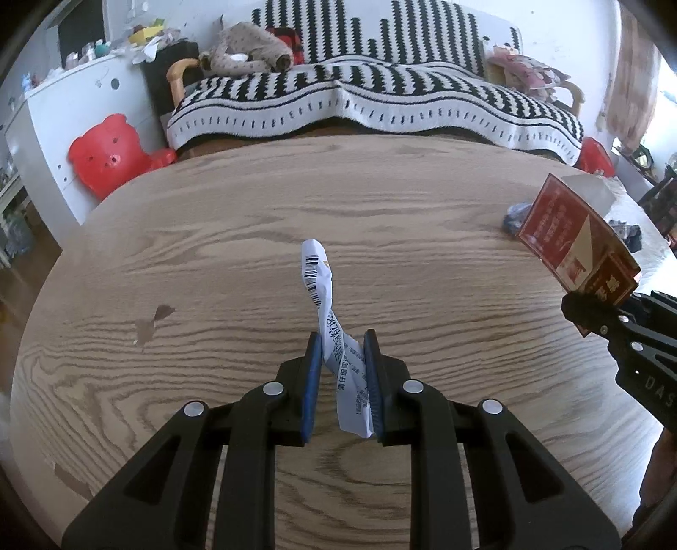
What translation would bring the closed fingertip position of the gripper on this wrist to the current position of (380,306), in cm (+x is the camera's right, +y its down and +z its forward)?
(2.5, -1.4, 2.9)

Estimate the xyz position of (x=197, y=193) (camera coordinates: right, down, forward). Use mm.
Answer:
(-166, -93, 261)

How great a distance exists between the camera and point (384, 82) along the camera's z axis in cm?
63.0

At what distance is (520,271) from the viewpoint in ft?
0.565

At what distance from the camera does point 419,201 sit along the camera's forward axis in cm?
22.9

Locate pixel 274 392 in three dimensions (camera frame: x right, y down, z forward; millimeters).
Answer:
(-21, 37, 74)

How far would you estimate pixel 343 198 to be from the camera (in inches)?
9.21

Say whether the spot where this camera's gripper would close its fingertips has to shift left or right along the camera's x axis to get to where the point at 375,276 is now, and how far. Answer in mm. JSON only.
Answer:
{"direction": "right", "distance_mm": 24}

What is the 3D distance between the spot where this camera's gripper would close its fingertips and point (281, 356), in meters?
0.037

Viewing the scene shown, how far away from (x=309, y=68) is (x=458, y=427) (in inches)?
38.53

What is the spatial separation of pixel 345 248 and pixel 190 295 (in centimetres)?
12.2

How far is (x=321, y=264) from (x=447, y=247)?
0.349 feet

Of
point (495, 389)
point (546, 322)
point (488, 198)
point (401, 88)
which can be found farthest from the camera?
point (401, 88)

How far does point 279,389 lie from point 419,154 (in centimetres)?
31.0

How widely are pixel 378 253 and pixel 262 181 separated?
15.9 cm

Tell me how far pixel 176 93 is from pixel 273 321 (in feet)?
3.329

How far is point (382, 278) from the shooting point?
0.173m

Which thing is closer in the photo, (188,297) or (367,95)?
(188,297)

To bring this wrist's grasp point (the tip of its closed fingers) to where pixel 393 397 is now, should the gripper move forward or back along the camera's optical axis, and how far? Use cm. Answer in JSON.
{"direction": "back", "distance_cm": 5.6}

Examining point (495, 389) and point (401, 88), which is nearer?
point (495, 389)

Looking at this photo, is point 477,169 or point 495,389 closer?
point 495,389

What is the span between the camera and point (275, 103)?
654mm

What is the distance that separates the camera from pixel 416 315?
0.506 ft

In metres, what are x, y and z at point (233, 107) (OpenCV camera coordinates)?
(-0.338, -0.529, 0.654)

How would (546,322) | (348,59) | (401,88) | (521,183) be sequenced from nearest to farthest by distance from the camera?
1. (546,322)
2. (521,183)
3. (401,88)
4. (348,59)

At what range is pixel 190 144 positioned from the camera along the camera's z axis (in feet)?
2.394

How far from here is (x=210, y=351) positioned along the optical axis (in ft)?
0.469
